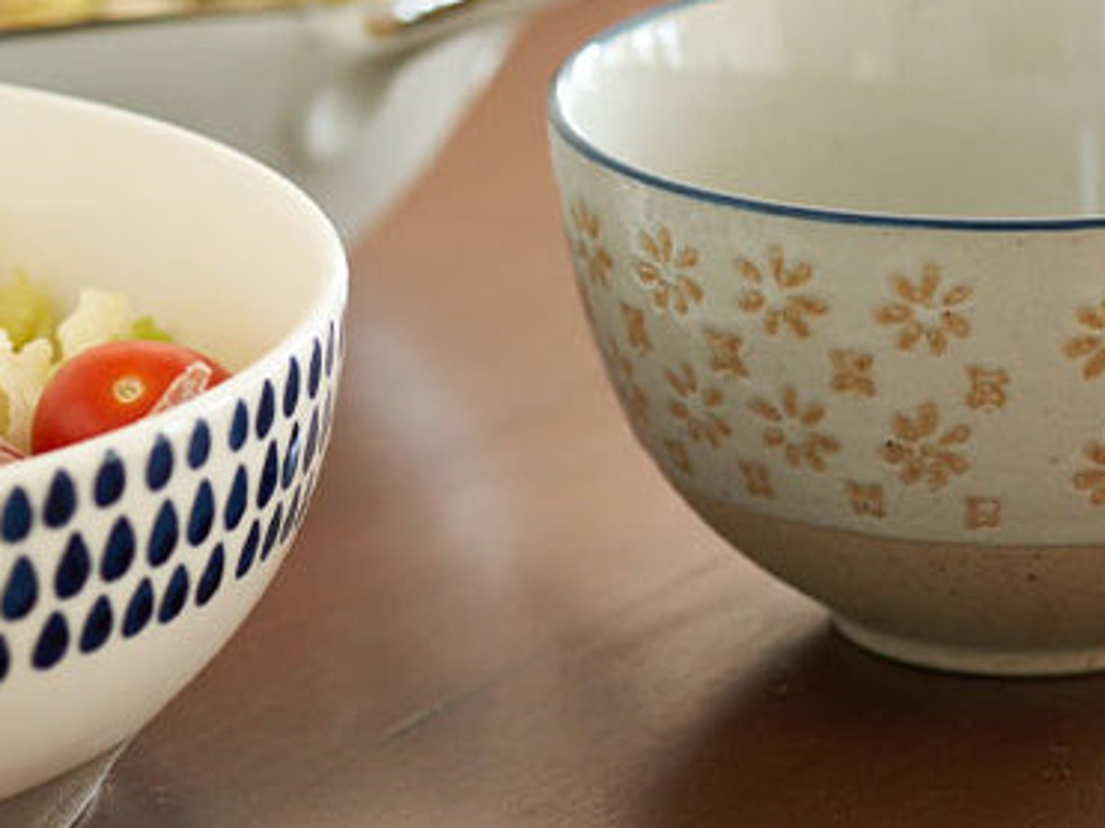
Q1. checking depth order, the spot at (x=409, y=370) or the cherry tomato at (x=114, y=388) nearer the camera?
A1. the cherry tomato at (x=114, y=388)

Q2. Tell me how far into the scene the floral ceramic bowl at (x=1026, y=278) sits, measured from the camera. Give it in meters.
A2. 0.725 metres

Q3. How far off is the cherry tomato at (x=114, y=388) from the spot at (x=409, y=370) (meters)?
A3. 0.171 metres

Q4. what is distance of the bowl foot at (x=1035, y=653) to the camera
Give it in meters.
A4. 0.762 metres

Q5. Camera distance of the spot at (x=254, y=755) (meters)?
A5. 0.750 metres

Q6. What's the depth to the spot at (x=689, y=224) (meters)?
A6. 0.740 metres

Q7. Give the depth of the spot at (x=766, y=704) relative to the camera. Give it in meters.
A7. 0.760 metres

